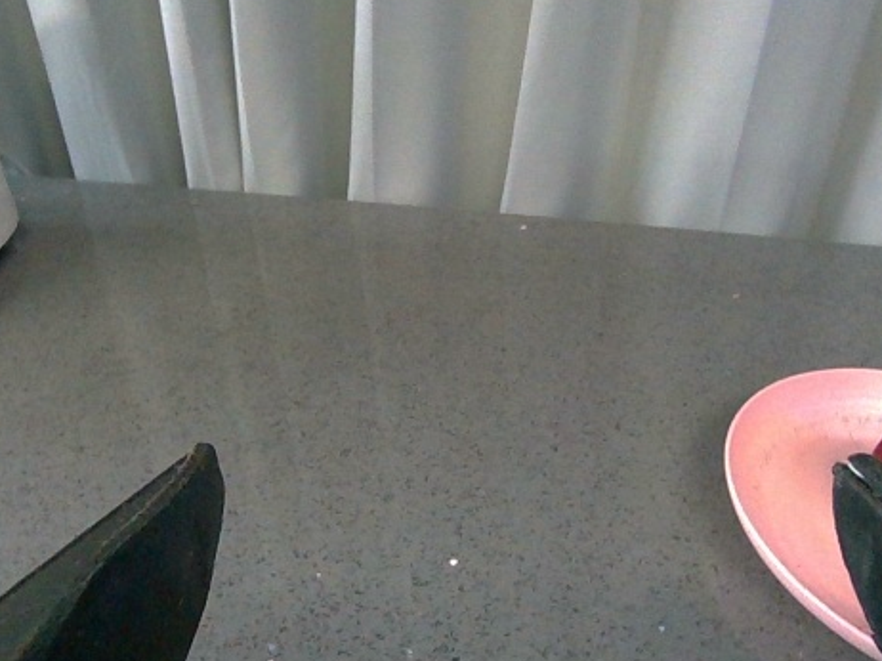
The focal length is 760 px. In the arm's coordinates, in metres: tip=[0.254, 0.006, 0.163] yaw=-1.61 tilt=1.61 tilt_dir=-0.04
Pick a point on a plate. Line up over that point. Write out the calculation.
Plate: at (787, 480)
Going straight down, the gripper lands: below the picture
Offset right in the picture ≈ 0.188 m
Offset up in the picture ≈ 0.254 m
Picture right, in the arm's axes = (cos(yaw), sin(yaw)) = (cos(-1.61), sin(-1.61)) = (-0.039, -0.999)
Picture up, in the arm's axes = (-sin(yaw), cos(yaw)) = (0.999, -0.039)
Move = offset right × picture right + offset up × picture up = 0.188 × (-0.039, -0.999) + 0.254 × (0.999, -0.039) = (0.246, -0.198) m
New position = tip + move = (0.254, 0.006) + (0.246, -0.198) = (0.500, -0.192) m
Length of the move = √(0.246² + (-0.198)²) = 0.316 m
Lined up before moving (within 0.02 m)? 0.316 ≥ 0.02, so no
